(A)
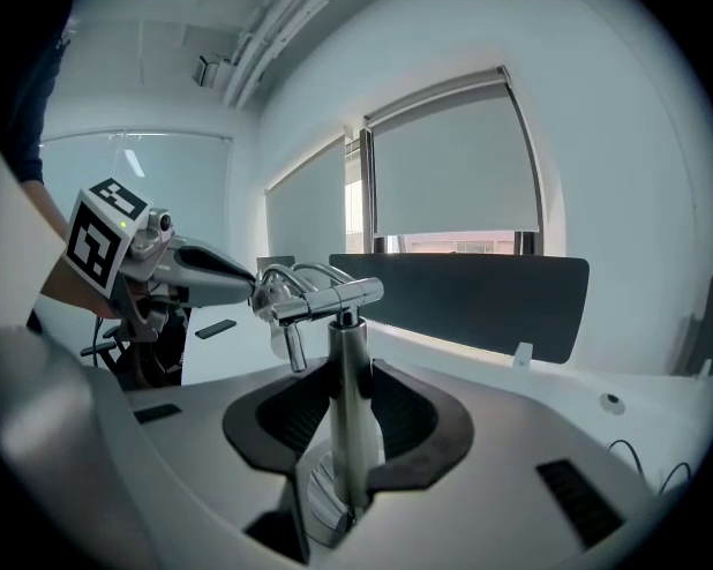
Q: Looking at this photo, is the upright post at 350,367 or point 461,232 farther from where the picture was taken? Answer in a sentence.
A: Between the upright post at 350,367 and point 461,232, the one lying at greater depth is point 461,232.
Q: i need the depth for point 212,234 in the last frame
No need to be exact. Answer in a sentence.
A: Looking through the camera, point 212,234 in the last frame is about 1.41 metres away.
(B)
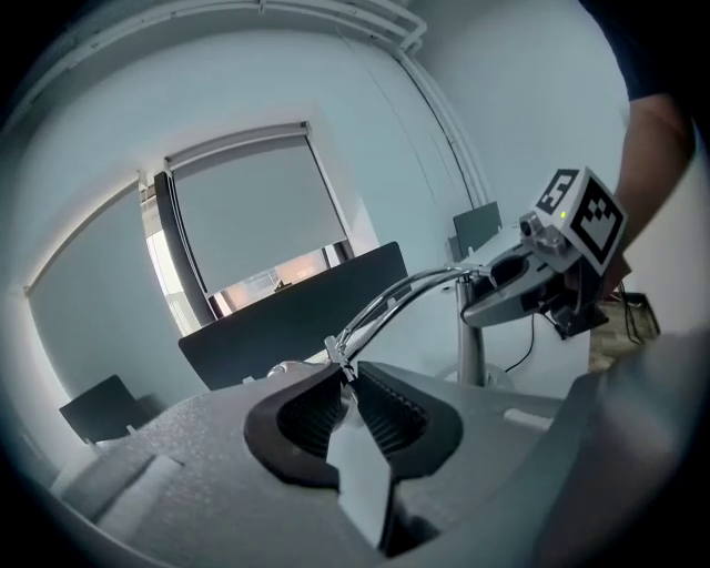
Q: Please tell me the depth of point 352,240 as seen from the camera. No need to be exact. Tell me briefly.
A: Point 352,240 sits 0.85 metres from the camera.
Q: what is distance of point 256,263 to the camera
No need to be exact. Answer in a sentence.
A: Relative to the camera, point 256,263 sits at a depth of 0.67 metres.
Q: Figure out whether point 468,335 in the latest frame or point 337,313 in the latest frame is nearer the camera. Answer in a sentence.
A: Of point 337,313 in the latest frame and point 468,335 in the latest frame, the shallower in depth is point 468,335 in the latest frame.
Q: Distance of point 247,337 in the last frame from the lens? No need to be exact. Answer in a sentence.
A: The camera is separated from point 247,337 in the last frame by 0.42 metres.
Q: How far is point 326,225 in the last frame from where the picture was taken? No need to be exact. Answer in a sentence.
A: The distance between the lens and point 326,225 in the last frame is 0.81 metres.
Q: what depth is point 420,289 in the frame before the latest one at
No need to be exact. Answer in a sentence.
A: Point 420,289 in the frame before the latest one sits 0.47 metres from the camera.
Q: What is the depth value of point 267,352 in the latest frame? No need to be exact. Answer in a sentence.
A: Point 267,352 in the latest frame lies at roughly 0.45 metres from the camera.
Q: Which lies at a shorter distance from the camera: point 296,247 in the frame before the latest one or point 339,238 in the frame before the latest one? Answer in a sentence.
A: The nearer to the camera, of point 296,247 in the frame before the latest one and point 339,238 in the frame before the latest one, is point 339,238 in the frame before the latest one.
